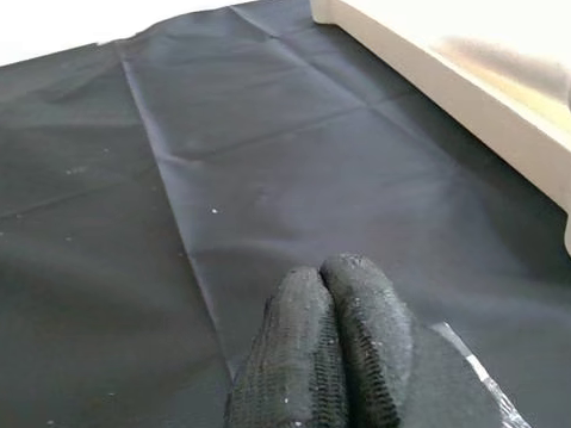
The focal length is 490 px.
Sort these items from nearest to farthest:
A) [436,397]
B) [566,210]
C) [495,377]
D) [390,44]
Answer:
[436,397]
[495,377]
[566,210]
[390,44]

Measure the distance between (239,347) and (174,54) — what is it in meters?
0.396

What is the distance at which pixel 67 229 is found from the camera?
0.296 m

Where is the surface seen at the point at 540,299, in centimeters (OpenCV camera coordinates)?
(10.4, 3.5, 19.3)

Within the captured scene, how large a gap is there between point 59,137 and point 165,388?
28.9cm

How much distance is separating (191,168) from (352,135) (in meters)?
0.111

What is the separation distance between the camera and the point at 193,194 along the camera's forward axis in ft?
0.989

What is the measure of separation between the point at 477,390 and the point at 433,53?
1.033 ft

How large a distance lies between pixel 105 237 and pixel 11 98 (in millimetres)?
301

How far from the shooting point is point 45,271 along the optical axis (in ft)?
0.870

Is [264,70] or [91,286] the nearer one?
[91,286]

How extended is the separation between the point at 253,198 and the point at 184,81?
0.215 m

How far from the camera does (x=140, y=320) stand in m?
0.220

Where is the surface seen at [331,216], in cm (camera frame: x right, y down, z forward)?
(2.6, 0.2, 26.1)

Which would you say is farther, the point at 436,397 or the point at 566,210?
the point at 566,210

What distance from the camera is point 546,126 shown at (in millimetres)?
236

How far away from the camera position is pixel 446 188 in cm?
26.2

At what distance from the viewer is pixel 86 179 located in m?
0.341

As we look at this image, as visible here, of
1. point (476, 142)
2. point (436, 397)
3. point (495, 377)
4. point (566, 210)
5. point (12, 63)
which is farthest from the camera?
point (12, 63)

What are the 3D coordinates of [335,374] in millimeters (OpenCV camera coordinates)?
(7, 22, 65)

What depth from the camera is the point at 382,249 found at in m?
0.233

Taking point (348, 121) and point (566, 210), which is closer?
point (566, 210)

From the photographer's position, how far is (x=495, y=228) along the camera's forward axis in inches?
9.09
